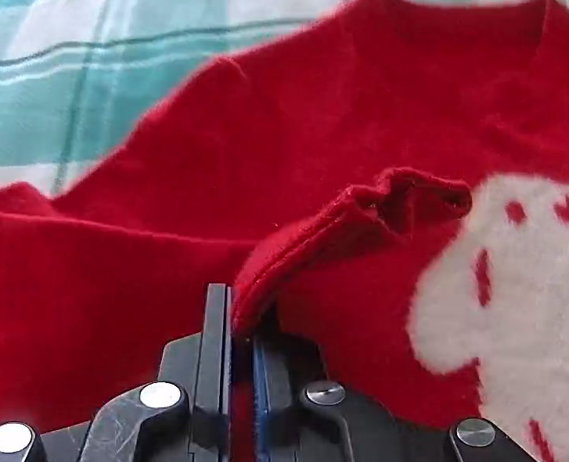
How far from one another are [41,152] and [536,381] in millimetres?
265

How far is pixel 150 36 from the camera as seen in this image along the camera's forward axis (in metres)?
0.29

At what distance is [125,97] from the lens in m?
0.26

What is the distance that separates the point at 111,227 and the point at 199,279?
0.04m

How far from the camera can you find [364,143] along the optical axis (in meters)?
0.23

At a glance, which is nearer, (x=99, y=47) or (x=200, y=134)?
(x=200, y=134)

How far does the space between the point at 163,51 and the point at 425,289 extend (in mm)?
207

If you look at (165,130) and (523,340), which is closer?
(523,340)

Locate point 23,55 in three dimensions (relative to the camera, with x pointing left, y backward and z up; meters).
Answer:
(0.183, -0.288, 0.121)

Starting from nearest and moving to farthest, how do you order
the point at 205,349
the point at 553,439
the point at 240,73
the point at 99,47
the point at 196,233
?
the point at 205,349, the point at 553,439, the point at 196,233, the point at 240,73, the point at 99,47

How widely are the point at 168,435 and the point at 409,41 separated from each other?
255 mm

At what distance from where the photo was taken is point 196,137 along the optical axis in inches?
9.11

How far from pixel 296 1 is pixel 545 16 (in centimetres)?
16.9

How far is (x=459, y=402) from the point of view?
16.1cm

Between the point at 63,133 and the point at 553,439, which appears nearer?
the point at 553,439

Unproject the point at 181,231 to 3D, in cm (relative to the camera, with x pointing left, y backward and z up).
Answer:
(4.5, -21.2, 0.0)

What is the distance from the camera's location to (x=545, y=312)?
177 millimetres

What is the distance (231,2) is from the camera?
0.975 feet

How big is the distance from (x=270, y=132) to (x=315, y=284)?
0.09m

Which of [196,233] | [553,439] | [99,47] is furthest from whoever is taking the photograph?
[99,47]

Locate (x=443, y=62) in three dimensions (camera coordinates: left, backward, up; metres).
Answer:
(-0.093, -0.256, 0.094)

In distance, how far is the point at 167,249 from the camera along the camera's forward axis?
0.17m

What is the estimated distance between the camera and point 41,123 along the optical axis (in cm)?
25.4
